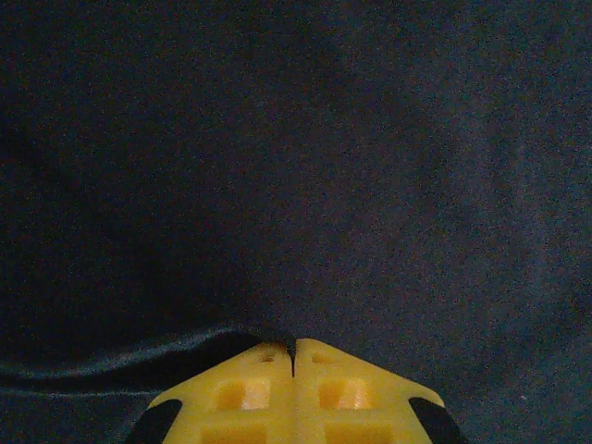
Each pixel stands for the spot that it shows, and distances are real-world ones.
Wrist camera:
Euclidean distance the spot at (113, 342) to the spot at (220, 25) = 0.107 m
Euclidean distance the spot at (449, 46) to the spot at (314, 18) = 0.049 m
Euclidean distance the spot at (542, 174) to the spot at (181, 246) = 0.150 m
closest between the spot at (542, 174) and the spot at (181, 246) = the spot at (181, 246)
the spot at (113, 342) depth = 0.122 m
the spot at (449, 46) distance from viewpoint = 0.123 m
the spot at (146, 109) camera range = 0.105 m
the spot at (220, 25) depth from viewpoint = 0.104 m
